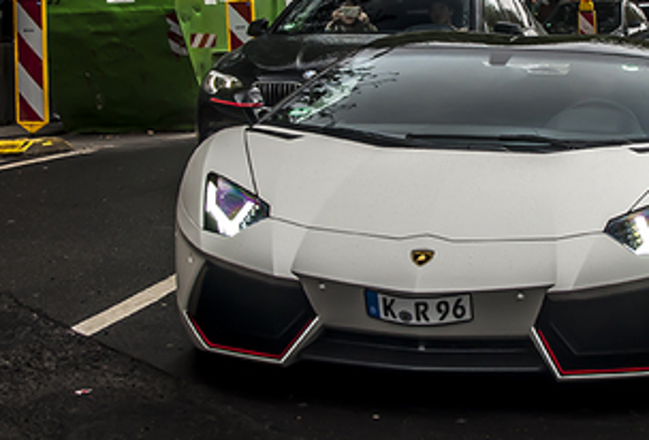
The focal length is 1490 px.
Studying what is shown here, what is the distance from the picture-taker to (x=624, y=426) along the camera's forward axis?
498 centimetres

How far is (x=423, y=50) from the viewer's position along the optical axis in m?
6.64

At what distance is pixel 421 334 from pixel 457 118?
1.31 meters

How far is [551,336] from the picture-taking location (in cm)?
493

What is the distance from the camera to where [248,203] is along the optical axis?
539 centimetres

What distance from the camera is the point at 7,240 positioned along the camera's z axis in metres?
8.85

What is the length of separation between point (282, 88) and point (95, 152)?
398 centimetres

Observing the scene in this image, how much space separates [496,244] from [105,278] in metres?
3.14

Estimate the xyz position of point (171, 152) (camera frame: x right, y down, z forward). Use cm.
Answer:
(-140, -62, 1385)

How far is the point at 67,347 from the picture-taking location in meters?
6.15

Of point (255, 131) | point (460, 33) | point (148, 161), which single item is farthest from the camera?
point (148, 161)

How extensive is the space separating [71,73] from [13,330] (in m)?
9.46

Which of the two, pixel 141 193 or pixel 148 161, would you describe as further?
pixel 148 161

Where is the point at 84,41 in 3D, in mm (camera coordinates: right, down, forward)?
(-2458, -1832, 15413)

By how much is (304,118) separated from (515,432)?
1.83 meters

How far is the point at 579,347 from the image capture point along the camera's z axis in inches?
194

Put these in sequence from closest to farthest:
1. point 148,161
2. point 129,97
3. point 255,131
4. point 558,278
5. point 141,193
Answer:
1. point 558,278
2. point 255,131
3. point 141,193
4. point 148,161
5. point 129,97

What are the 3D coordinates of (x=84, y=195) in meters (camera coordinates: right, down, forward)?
(-1.71, -0.18, 10.81)

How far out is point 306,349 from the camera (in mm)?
5113

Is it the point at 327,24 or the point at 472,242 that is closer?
the point at 472,242

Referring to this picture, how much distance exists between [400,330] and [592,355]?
0.65 m

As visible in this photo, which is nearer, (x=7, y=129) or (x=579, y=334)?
(x=579, y=334)

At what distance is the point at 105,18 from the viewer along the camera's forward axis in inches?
601
